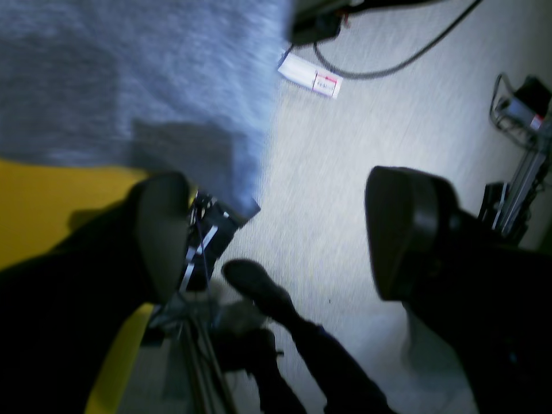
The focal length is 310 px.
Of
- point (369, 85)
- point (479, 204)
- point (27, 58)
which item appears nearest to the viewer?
point (27, 58)

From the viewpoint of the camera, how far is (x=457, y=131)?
140.2 cm

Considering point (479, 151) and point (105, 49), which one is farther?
point (479, 151)

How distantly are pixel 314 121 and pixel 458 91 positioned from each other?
27.72 inches

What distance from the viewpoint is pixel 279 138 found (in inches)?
43.60

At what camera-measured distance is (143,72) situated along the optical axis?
0.151 metres

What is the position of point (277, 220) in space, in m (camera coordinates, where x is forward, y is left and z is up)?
(1.223, -0.007, -0.053)

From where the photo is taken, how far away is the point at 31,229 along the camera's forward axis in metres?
0.157

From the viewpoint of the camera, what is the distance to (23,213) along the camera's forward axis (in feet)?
0.504

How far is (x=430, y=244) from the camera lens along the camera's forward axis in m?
0.071

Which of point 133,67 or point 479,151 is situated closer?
point 133,67

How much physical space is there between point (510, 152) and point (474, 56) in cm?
59.5

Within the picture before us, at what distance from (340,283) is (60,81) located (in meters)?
1.456

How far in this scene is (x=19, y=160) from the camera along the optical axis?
144 mm

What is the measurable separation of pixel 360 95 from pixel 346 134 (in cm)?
14.9

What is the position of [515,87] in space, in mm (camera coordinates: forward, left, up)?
(1443, -1133, 565)

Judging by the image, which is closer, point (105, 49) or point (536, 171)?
point (105, 49)

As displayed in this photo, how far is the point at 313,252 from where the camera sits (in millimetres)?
1343

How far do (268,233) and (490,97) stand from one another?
1.192 m

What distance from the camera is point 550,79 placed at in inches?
59.51

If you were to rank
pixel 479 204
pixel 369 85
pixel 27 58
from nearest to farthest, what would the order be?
pixel 27 58, pixel 369 85, pixel 479 204

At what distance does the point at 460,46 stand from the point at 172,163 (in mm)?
1485

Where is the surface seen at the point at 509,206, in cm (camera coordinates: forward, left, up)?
(173.9, -133.4, 0.5)
